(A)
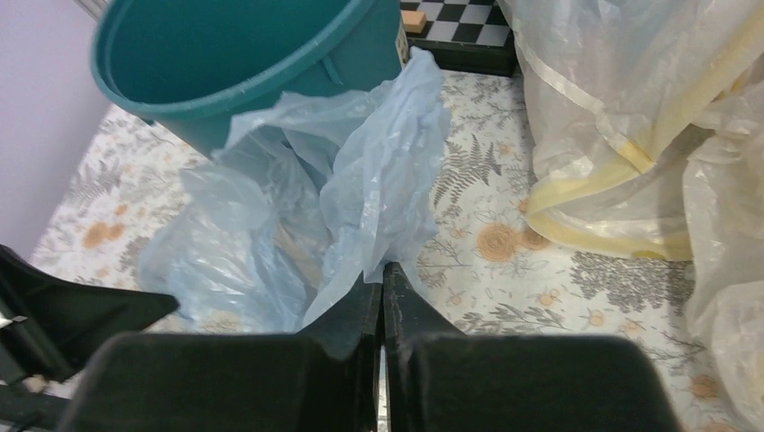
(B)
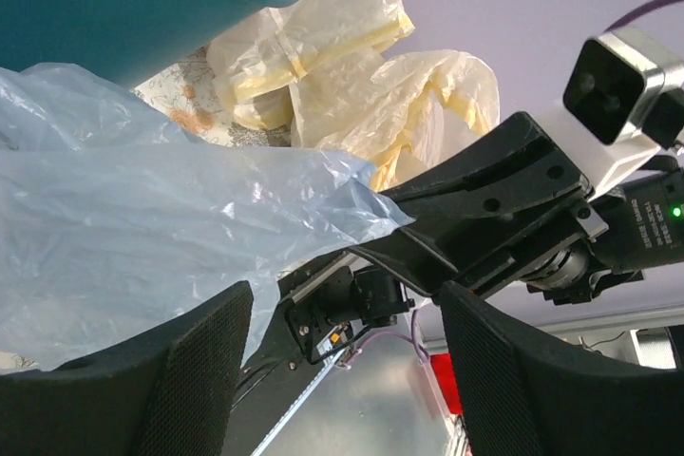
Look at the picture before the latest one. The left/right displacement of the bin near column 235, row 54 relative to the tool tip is 16.0 centimeters to the left.
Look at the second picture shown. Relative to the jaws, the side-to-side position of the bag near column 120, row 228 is 9.4 centimeters to the left.
